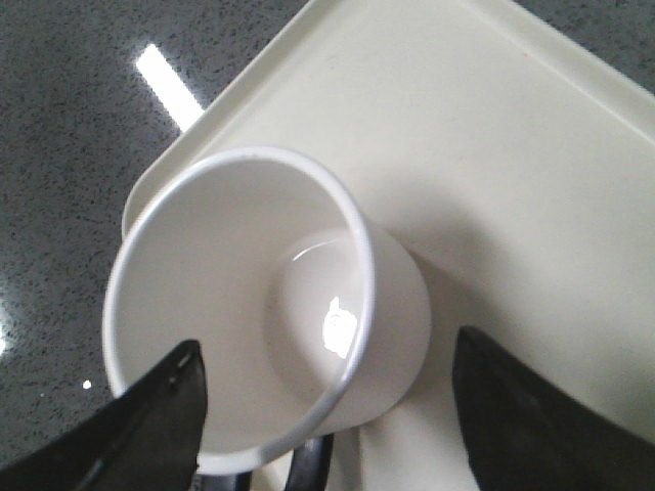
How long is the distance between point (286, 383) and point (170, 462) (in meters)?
0.135

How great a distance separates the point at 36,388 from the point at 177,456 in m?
0.256

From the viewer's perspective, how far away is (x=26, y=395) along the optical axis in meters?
0.302

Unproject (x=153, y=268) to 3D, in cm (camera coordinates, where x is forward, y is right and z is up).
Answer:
(17.7, -6.0, -1.2)

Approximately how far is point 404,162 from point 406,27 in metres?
0.072

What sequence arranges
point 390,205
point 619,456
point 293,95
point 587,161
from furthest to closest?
point 293,95 → point 390,205 → point 587,161 → point 619,456

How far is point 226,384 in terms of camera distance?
191 millimetres

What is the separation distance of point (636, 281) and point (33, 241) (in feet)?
1.114

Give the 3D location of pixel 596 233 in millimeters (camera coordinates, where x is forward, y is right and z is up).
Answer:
(193, 103, 0)

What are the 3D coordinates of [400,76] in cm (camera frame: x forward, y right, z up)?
(24.7, 3.7, 7.7)

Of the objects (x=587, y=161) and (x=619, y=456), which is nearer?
(x=619, y=456)

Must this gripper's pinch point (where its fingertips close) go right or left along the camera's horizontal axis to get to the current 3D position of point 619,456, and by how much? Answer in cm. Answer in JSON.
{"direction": "right", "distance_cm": 3.5}

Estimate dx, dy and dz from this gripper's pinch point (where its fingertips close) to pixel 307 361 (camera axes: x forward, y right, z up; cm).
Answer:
(11.1, -1.1, -2.6)

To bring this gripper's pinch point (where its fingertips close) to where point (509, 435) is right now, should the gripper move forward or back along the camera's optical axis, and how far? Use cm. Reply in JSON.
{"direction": "back", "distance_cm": 3.1}

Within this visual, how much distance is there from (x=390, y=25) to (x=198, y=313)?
0.171m

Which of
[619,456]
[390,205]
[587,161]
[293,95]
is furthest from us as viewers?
[293,95]

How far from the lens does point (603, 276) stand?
0.619 feet

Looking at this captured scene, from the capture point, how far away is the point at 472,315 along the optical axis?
0.671 feet

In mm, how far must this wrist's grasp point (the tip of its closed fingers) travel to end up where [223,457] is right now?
49

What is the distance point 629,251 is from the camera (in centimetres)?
18.7

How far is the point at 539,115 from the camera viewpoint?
0.214 metres

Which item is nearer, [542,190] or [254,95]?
[542,190]

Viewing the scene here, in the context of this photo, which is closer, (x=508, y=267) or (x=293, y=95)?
(x=508, y=267)

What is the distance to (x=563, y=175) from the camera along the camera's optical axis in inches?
8.02

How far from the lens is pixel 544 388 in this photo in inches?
3.39

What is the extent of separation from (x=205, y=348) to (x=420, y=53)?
0.169 metres

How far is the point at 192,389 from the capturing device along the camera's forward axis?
4.00 inches
